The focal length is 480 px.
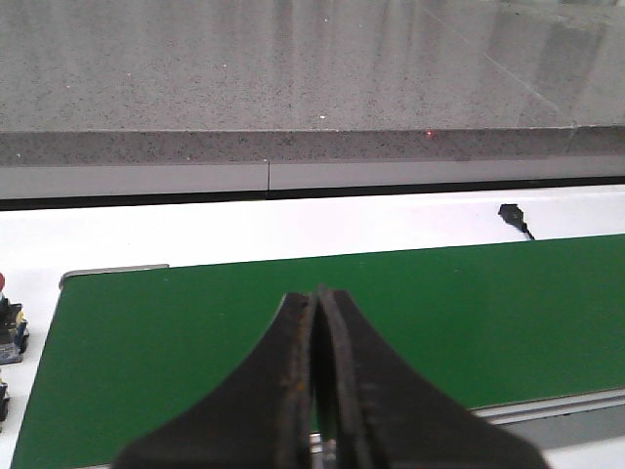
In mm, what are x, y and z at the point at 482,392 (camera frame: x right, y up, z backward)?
(111, -117, -319)

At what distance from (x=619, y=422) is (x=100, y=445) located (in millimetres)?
375

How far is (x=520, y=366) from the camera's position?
1.107 feet

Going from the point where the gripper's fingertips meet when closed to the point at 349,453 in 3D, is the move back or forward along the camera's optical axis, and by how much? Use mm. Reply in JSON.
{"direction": "back", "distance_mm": 57}

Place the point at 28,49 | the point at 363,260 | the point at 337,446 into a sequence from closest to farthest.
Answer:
the point at 337,446, the point at 363,260, the point at 28,49

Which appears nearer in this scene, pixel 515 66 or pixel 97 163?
pixel 97 163

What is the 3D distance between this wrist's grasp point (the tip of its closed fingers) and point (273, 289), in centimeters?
26.5

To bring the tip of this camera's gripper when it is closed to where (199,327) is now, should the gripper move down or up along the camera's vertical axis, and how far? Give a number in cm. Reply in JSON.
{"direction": "down", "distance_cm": 4.7}

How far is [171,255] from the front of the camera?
0.494m

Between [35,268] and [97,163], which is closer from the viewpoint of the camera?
[35,268]

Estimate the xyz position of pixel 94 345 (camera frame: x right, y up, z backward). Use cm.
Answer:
(-14.7, -8.7, -32.5)

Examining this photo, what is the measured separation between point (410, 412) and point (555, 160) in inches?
25.49

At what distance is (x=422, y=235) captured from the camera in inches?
21.82

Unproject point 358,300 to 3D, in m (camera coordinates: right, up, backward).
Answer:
(0.036, -0.067, -0.376)

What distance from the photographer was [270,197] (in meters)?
0.594

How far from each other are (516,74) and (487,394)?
1.858ft

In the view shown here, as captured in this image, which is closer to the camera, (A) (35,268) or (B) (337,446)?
(B) (337,446)

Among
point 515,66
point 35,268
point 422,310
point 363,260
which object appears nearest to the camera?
point 422,310

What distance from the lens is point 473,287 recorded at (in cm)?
39.8

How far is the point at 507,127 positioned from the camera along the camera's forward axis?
22.98 inches

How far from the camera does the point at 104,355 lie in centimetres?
32.0

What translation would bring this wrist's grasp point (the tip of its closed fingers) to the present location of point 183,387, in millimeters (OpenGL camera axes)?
(-82, -76, -189)

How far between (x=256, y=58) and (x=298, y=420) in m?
0.697

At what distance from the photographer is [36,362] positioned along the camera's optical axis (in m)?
0.389

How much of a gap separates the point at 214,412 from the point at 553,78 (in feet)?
2.631

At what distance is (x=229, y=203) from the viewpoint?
0.574 m

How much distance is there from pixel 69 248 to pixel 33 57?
305mm
